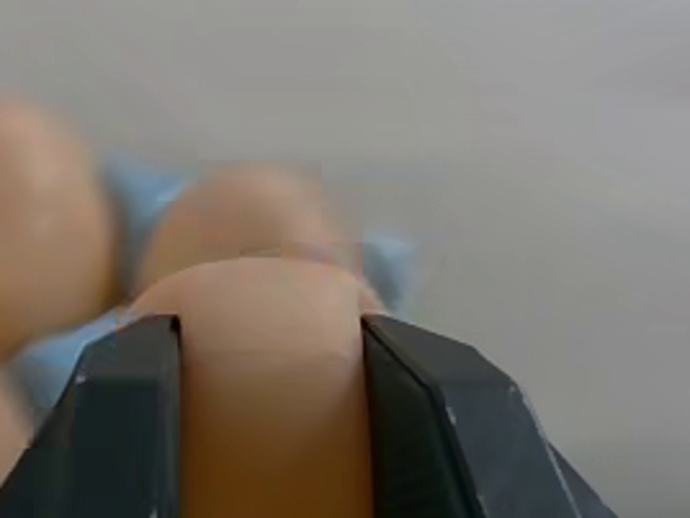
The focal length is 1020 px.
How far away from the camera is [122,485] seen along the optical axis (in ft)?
0.218

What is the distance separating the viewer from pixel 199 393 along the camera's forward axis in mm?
90

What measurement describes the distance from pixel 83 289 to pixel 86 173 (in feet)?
0.068

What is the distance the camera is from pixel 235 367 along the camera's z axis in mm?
90

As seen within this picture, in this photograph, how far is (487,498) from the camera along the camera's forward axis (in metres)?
0.068

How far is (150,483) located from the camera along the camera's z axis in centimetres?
6.7

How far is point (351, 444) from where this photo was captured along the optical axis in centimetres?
9.1

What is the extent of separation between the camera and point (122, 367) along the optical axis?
0.260 ft

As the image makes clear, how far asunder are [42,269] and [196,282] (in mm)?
68

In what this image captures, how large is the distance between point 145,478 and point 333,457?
27mm

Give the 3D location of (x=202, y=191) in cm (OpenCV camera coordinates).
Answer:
(-2.4, -1.1, 17.0)

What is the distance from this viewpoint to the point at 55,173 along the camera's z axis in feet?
0.537

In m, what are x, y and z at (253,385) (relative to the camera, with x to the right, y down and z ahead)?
(-0.008, 0.011, 0.090)

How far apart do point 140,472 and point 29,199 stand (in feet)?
0.338

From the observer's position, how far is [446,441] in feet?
0.240

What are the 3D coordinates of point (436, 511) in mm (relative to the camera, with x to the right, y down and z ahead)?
(6, 18, 72)

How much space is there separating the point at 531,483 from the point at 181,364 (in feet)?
0.113
